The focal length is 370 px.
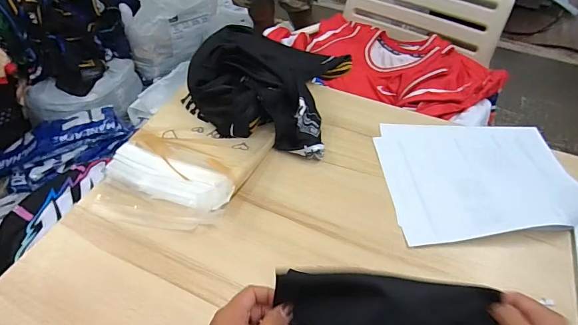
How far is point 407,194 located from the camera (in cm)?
56.5

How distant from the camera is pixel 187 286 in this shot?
0.464 meters

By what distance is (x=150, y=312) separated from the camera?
0.443 meters

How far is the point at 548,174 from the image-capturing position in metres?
0.577

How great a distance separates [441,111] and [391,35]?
0.367m

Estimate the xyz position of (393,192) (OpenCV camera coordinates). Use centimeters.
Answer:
(16.1, 4.5, 56.9)

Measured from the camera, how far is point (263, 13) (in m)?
1.608

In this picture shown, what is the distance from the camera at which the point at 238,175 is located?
537 mm

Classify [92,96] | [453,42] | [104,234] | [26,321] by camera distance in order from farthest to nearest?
1. [92,96]
2. [453,42]
3. [104,234]
4. [26,321]

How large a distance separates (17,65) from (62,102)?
199 mm

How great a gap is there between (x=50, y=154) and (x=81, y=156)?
0.117 metres

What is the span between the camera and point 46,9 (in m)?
1.495

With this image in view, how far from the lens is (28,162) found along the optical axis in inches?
56.67

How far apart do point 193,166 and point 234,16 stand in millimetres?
1735

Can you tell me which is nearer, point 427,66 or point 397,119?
point 397,119

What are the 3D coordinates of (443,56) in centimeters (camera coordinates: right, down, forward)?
(38.4, -26.3, 92.0)

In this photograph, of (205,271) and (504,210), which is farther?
(504,210)

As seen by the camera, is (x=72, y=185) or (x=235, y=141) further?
(x=72, y=185)

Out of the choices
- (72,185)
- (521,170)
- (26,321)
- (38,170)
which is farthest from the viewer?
(38,170)

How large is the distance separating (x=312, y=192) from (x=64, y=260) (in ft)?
1.156

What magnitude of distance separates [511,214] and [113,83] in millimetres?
1641

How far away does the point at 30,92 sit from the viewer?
1544mm

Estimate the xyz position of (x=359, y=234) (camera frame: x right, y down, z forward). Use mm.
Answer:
(99, 100, 520)
